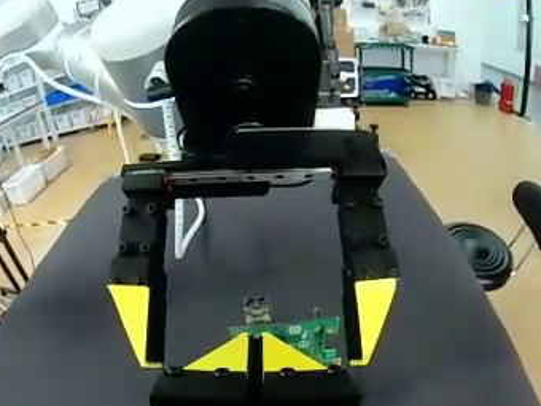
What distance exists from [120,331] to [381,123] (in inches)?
126.15

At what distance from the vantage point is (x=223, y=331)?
355 millimetres

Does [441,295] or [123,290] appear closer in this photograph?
[123,290]

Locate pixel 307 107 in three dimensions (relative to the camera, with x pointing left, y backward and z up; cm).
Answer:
(-1.8, -15.4, 4.5)

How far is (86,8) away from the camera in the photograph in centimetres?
319.8

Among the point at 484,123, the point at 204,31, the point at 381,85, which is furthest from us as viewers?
the point at 381,85

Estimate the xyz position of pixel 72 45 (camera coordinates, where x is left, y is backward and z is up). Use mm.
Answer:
(284, -386, 230)

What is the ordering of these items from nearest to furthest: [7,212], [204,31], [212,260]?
1. [204,31]
2. [212,260]
3. [7,212]

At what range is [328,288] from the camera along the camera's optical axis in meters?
0.397

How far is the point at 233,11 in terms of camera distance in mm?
109

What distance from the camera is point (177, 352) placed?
1.090ft

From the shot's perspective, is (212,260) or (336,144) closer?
(336,144)

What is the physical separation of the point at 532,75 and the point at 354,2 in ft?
8.207

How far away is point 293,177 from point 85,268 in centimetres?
43.7

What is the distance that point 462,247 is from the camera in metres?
0.995

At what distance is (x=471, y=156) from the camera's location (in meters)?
2.375

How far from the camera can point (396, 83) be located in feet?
11.810

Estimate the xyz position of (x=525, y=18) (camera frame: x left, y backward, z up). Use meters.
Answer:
(-3.119, -2.764, 2.316)

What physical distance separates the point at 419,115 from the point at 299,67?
11.961ft

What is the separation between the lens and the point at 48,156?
2.924m

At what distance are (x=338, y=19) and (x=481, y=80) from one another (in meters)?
2.456

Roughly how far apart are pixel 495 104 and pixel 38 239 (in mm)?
5145

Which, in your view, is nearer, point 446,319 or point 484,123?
point 446,319
